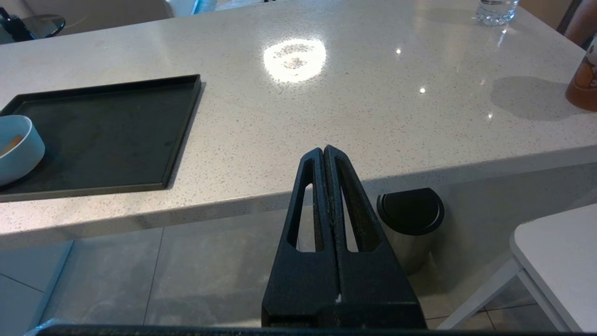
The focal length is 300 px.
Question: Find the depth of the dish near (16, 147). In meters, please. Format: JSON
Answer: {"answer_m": 0.400}

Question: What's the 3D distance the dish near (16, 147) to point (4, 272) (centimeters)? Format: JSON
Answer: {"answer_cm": 83.9}

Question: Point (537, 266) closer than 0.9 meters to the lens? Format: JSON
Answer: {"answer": true}

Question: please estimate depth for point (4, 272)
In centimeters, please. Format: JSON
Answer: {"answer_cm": 93.2}

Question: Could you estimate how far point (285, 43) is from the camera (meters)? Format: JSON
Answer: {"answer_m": 0.593}

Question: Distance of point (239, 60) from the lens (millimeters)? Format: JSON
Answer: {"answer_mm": 568}

